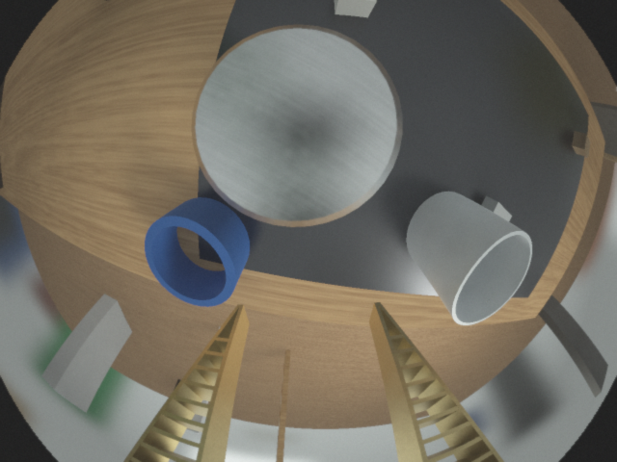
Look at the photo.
Give me the range from the camera to the mug at pixel [459, 245]. (in inches) A rough figure will do. Reply in plain English.
Answer:
The mug at pixel [459, 245] lies at roughly 5 inches from the camera.
So how far away from us is the can at pixel [297, 125] in this picture? (in inches) A rough figure will do. Reply in plain English.
Answer:
Along the camera's viewing axis, the can at pixel [297, 125] is 2 inches out.
What's the distance to the spot at pixel [354, 399] from the camera position? (in inches) A rough figure will do. Reply in plain English.
Answer:
The camera sees the spot at pixel [354, 399] at a depth of 79 inches.
Tell me the distance between the camera and the spot at pixel [141, 195]. (in inches) A rough figure will do. Reply in plain English.
Answer:
The depth of the spot at pixel [141, 195] is 7 inches.
